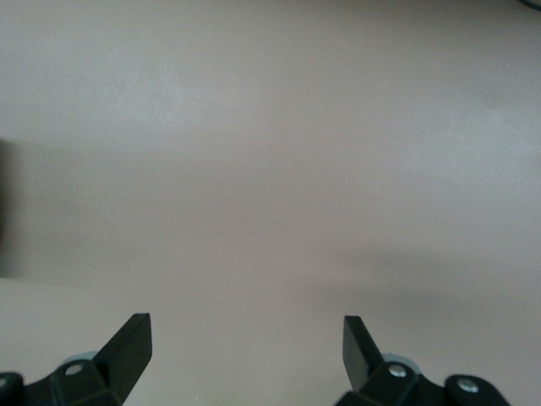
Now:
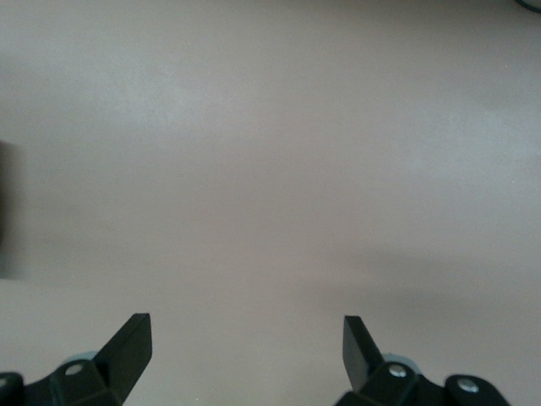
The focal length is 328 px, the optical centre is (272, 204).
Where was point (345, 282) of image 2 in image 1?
[345, 281]
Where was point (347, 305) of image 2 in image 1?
[346, 305]
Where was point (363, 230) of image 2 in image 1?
[362, 229]
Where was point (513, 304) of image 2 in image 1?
[514, 303]
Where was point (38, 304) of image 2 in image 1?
[37, 303]
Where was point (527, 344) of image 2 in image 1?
[527, 344]
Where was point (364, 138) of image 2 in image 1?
[364, 136]
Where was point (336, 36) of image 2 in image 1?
[336, 34]
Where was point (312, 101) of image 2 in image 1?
[311, 100]
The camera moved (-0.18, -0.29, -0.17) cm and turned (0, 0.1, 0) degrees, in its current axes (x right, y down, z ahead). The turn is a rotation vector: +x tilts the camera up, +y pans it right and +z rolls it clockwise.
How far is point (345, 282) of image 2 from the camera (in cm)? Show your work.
Same point in image 1: (345, 281)
Lens distortion: small
Without the rotation = (345, 281) rotated by (0, -0.1, 0) degrees = (344, 281)
Shift in x = 344 − 345 = -1 px, too small to triangulate
Estimated depth ≈ 59.6 cm
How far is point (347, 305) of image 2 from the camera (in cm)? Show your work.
Same point in image 1: (346, 305)
Lens distortion: small
Without the rotation = (346, 305) rotated by (0, -0.1, 0) degrees = (345, 305)
Shift in x = 345 − 347 = -2 px, too small to triangulate
Estimated depth ≈ 60.2 cm
